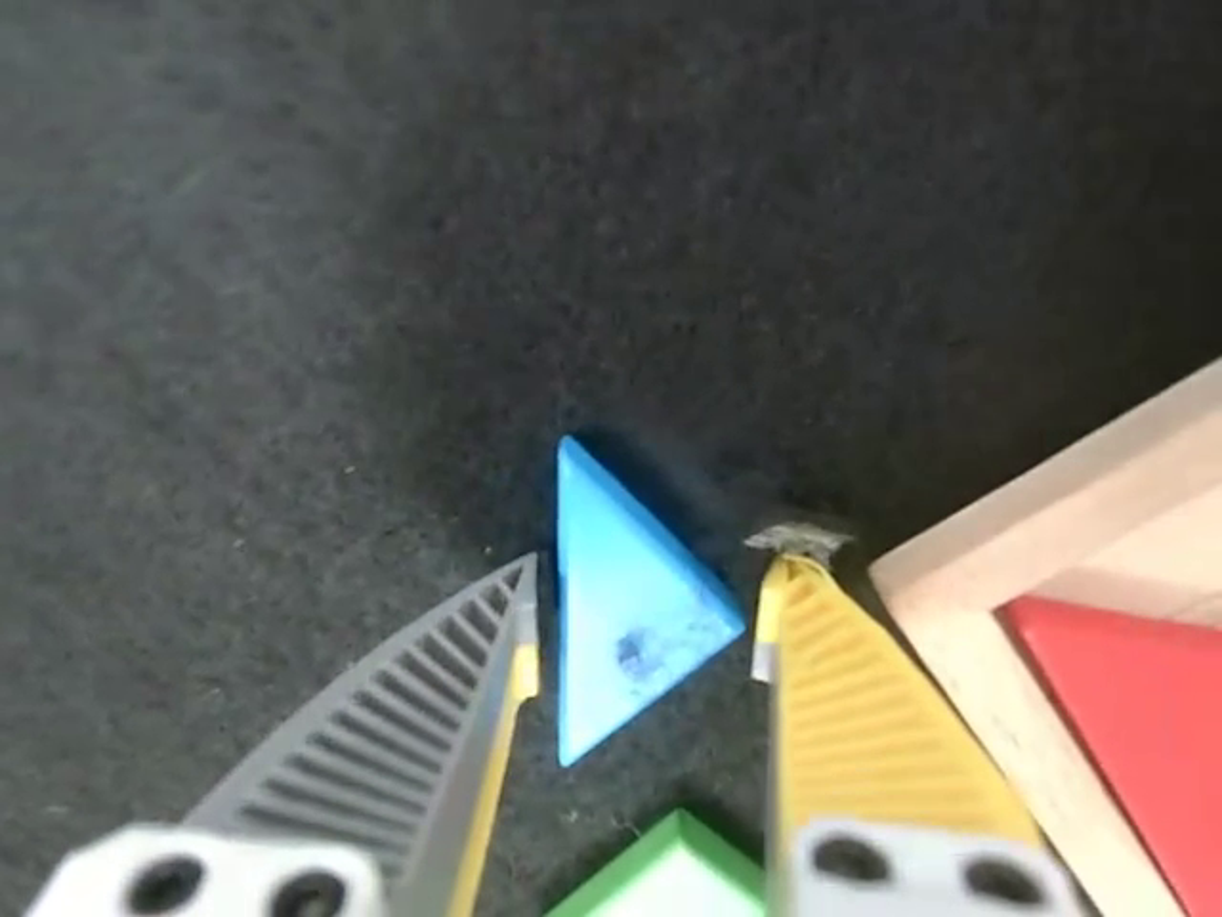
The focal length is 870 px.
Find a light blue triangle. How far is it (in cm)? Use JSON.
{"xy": [621, 612], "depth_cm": 11.3}
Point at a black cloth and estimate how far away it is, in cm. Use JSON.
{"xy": [287, 287], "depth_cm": 10.8}
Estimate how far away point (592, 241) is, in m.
0.105
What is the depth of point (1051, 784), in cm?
11.2
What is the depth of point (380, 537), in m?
0.121
